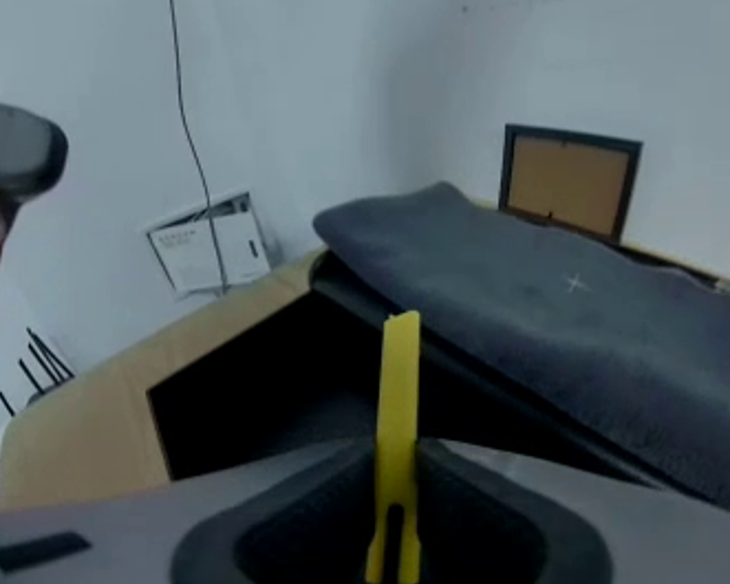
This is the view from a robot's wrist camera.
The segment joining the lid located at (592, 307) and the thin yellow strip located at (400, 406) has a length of 8.9 cm.
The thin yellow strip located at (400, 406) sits 11.5 cm from the camera.
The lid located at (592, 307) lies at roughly 12.1 cm from the camera.
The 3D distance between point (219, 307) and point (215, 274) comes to 58.4 cm.
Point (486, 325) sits 12.7 cm from the camera.
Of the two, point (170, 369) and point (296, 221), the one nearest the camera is point (170, 369).
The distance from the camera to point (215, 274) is 85.3 cm.
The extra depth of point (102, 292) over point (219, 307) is 43.2 cm.
